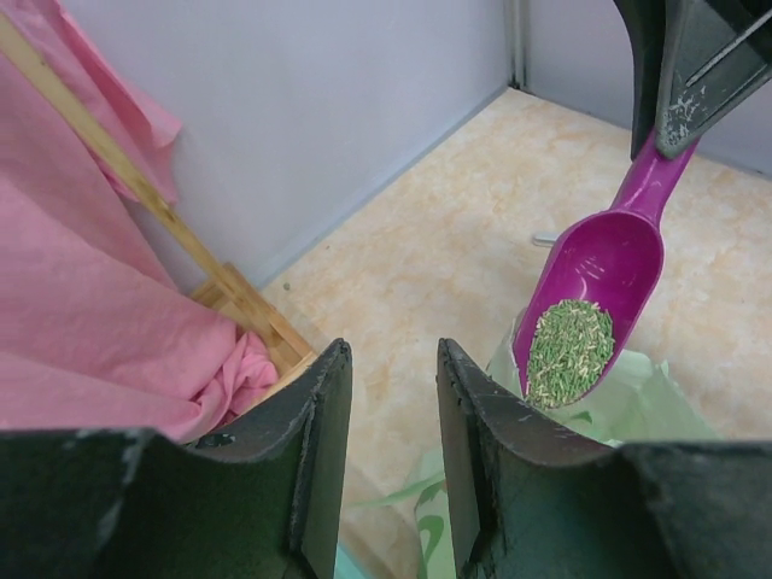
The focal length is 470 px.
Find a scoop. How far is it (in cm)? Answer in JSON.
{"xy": [607, 259], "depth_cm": 27.2}
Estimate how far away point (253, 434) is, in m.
0.078
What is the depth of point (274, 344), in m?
0.631
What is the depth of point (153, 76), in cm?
50.6
